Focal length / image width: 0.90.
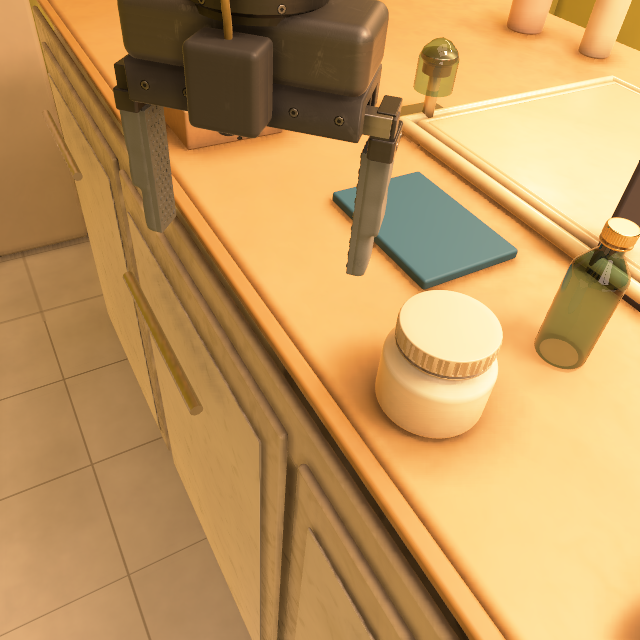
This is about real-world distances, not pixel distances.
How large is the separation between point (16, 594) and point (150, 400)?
466 mm

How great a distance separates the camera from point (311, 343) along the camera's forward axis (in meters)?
0.485

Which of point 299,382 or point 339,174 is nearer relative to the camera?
point 299,382

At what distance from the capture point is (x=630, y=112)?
0.839 metres

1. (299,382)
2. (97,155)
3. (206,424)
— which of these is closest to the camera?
(299,382)

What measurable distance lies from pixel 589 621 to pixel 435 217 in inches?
15.67

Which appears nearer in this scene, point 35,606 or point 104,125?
point 104,125

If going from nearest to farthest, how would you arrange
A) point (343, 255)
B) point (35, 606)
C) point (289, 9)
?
point (289, 9) < point (343, 255) < point (35, 606)

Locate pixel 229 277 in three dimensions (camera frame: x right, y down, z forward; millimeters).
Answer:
(-84, -40, 541)

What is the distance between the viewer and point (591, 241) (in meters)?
0.594

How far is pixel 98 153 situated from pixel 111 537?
82.8 cm

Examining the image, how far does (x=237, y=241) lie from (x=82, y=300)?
1402 mm

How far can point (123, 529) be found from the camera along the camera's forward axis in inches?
50.98

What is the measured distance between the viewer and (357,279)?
1.804 feet

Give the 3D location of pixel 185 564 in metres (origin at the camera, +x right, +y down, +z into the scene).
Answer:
(-0.290, 0.527, 1.249)

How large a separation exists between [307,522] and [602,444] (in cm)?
25.9

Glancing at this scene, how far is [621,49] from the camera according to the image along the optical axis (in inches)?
43.29

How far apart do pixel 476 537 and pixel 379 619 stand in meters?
0.123

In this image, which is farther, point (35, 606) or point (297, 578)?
point (35, 606)

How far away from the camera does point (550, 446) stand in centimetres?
42.6

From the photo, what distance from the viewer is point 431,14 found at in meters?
1.176

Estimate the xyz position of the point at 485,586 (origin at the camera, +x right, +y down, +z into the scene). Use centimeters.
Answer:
(10.0, 16.1, 35.0)

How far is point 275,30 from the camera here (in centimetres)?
23.4
